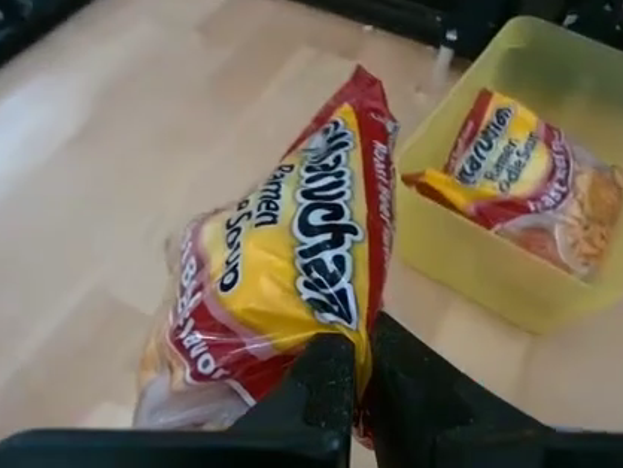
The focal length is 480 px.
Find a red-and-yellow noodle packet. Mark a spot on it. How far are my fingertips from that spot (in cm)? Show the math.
Where the fingertips would meet: pixel (354, 330), depth ≈ 11.0 cm
Red-and-yellow noodle packet: pixel (522, 181), depth ≈ 26.8 cm
Forward = object depth - fingertip depth = 26.8 - 11.0 = 15.8 cm
Right of the fingertips ≈ 10.8 cm
Down from the fingertips ≈ -5.5 cm
Total distance = √(forward² + right² + down²) = √(15.8² + 10.8² + (-5.5)²) = 19.9 cm
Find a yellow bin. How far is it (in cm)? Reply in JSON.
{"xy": [622, 102], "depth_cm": 31.2}
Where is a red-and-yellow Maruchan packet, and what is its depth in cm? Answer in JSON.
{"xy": [283, 254], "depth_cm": 11.0}
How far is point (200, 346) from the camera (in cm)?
11.0
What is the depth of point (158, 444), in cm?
3.5
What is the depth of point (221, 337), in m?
0.11
